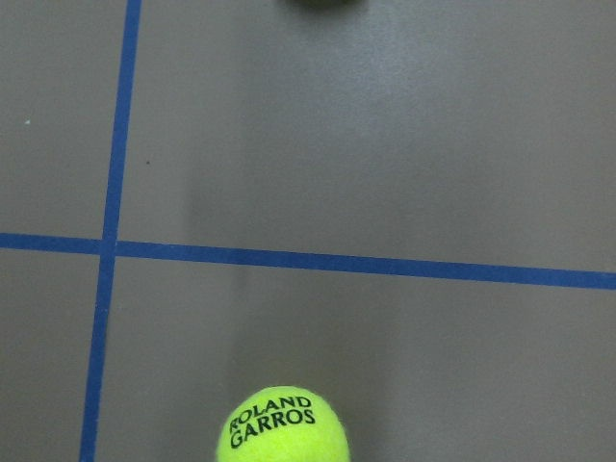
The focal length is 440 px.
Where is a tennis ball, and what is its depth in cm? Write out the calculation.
Position in the image: (285, 423)
Opposite edges: (224, 423), (341, 423)
Apparent size = 341 - 224 = 117 px
Real size ≈ 6.1 cm
Distance from the camera = focal length × real size / apparent size = 440 × 6.1 / 117 = 22.9 cm
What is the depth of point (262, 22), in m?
0.294
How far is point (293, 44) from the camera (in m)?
0.292
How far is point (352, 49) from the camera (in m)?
0.289
